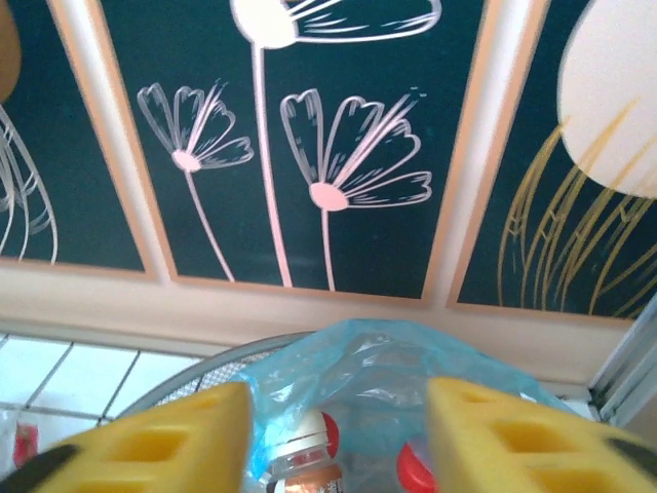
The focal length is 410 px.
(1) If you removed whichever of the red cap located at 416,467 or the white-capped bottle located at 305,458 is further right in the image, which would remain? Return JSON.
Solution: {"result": "the white-capped bottle"}
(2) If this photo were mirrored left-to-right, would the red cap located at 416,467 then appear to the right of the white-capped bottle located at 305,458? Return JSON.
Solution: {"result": "no"}
